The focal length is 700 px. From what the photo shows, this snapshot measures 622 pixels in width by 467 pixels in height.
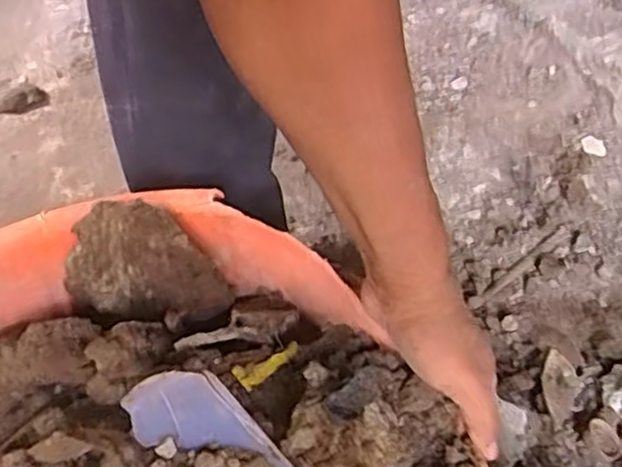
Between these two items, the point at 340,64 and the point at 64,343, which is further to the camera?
the point at 64,343

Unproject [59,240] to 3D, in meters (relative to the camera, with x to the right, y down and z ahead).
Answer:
(-0.185, 0.004, 0.511)

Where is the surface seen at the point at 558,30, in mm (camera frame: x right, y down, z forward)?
(300, -247, 834)

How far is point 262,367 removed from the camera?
44.4 centimetres

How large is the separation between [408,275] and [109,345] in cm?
18.6

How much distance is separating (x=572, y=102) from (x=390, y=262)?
1.687 ft

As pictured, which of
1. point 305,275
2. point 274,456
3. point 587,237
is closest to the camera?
point 274,456

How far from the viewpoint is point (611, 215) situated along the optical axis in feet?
2.251

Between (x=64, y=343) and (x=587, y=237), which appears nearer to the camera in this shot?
(x=64, y=343)

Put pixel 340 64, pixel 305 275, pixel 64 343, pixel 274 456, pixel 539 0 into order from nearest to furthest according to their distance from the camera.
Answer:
pixel 340 64, pixel 274 456, pixel 64 343, pixel 305 275, pixel 539 0

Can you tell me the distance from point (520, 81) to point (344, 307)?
19.25 inches

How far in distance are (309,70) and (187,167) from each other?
24.8 cm

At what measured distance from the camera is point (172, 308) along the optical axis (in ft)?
1.683

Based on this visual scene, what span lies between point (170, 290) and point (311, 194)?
1.010ft

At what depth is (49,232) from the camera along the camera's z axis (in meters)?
0.503

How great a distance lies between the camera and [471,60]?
915mm

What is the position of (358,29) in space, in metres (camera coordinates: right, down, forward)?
(0.022, -0.096, 0.322)

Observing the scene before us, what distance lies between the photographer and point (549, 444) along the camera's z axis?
20.07 inches

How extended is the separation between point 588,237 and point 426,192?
0.346m

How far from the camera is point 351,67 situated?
332 mm

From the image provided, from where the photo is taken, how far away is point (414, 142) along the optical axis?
1.247 feet

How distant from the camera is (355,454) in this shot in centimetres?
37.9

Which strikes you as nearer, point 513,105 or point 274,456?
point 274,456
